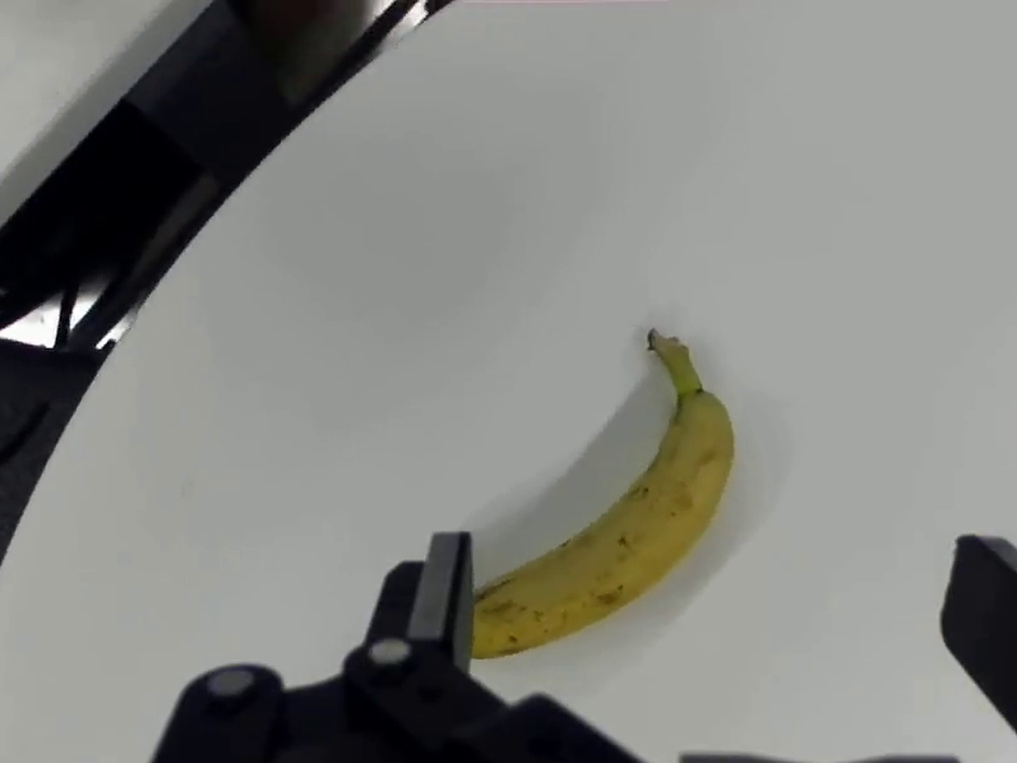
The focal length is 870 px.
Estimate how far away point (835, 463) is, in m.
0.421
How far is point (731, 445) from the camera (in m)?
0.397
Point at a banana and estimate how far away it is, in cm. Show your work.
Location: (549, 597)
Edge pixels: (534, 646), (704, 390)
Apparent size = sqrt((704 - 534)^2 + (646 - 390)^2) = 307 px
Real size: about 13.8 cm
Distance from the camera = focal length * real size / apparent size = 870 * 13.8 / 307 = 39.1 cm
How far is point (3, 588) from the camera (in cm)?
41.1
